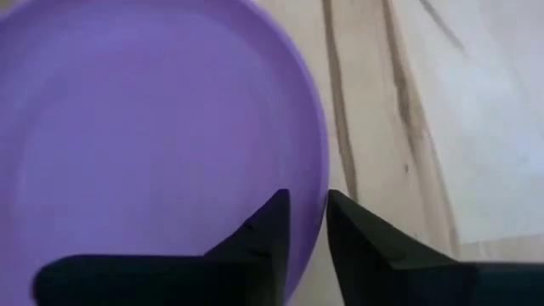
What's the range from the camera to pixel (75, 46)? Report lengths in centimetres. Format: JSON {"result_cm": 14.6}
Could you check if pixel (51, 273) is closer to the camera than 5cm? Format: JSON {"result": true}
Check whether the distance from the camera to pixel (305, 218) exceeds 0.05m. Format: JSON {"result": true}
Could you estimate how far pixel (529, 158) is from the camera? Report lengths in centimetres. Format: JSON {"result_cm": 12.4}
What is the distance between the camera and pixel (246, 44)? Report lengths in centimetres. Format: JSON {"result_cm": 13.7}
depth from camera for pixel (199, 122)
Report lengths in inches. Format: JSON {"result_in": 5.3}
